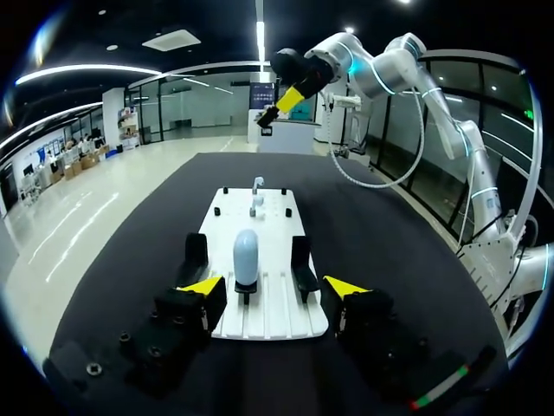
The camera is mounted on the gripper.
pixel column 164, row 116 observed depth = 4.00 m
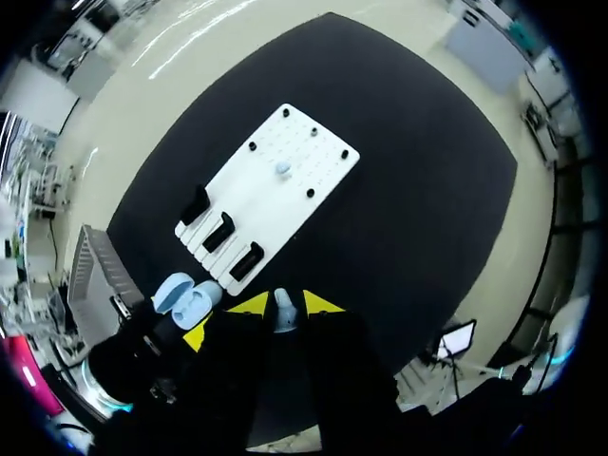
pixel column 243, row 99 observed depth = 0.32 m
